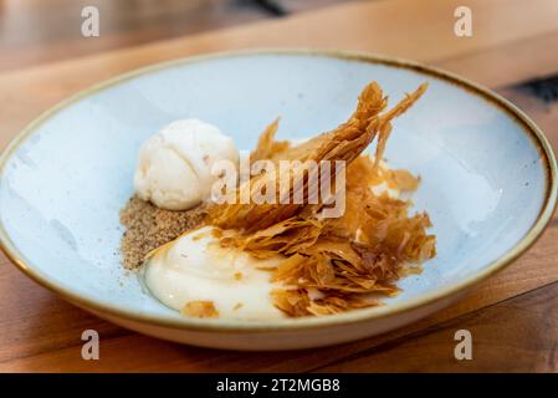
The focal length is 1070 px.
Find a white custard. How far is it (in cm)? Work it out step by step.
Location: (213, 277)
Edge pixels: (149, 260), (283, 315)
Size in pixels = √((283 - 149)² + (315 - 260)²) = 145 px
Real size ≈ 5.8 cm
Distance = focal length × real size / size in pixels = 1070 × 5.8 / 145 = 42.8 cm
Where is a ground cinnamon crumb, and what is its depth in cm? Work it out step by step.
Location: (152, 228)
Edge pixels: (121, 241), (205, 207)
Size in pixels = √((205 - 121)² + (241 - 207)²) = 91 px
Real size ≈ 4.1 cm
Distance = focal length × real size / size in pixels = 1070 × 4.1 / 91 = 48.2 cm
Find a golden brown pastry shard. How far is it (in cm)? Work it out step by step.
Location: (303, 152)
Edge pixels: (214, 224), (425, 85)
Size in pixels = √((425 - 214)² + (224 - 85)²) = 253 px
Real size ≈ 10.7 cm
Distance = focal length × real size / size in pixels = 1070 × 10.7 / 253 = 45.3 cm
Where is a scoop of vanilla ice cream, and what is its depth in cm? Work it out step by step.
Location: (182, 163)
Edge pixels: (141, 197), (220, 132)
Size in pixels = √((220 - 141)² + (197 - 132)²) = 102 px
Real size ≈ 4.8 cm
Distance = focal length × real size / size in pixels = 1070 × 4.8 / 102 = 50.4 cm
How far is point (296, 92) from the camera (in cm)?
54.3
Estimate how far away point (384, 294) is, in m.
0.43
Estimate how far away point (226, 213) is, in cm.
45.7
